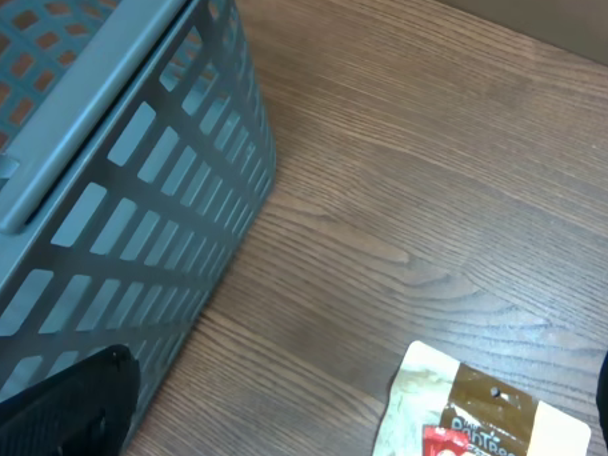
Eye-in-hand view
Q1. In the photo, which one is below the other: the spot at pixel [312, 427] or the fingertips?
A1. The spot at pixel [312, 427].

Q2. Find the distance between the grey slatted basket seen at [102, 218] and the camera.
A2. Around 17.5 cm.

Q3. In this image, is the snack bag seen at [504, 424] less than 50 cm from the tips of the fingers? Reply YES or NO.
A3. YES.

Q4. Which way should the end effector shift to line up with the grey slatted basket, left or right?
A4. Left.

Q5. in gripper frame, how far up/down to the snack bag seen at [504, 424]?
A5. 22.5 cm down.

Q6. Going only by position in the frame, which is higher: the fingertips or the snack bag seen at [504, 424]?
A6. The fingertips.

